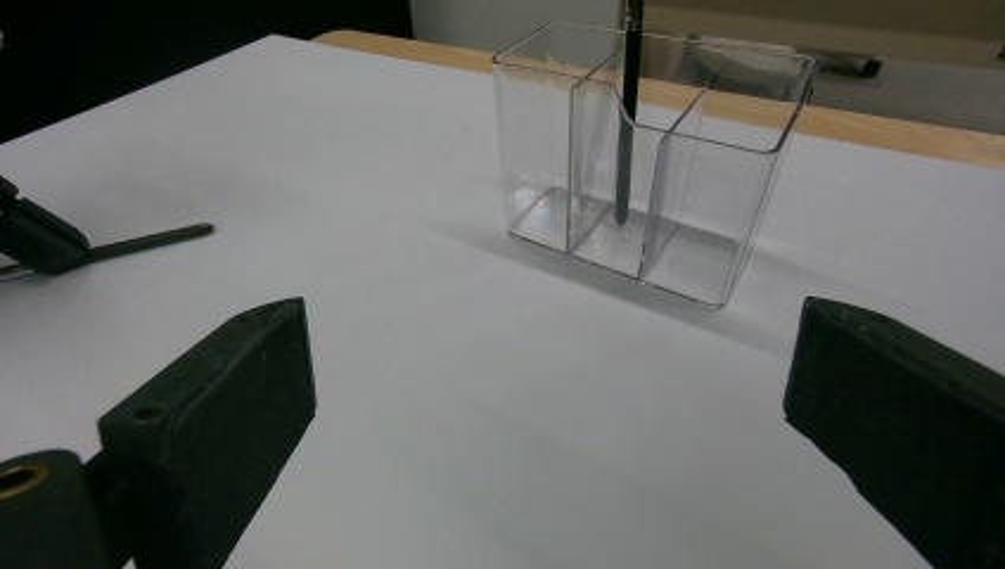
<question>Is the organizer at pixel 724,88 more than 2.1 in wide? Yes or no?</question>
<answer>Yes.</answer>
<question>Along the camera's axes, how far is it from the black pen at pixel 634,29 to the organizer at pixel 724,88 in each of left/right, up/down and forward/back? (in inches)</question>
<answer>right 1.7 / down 1.1 / forward 0.0</answer>
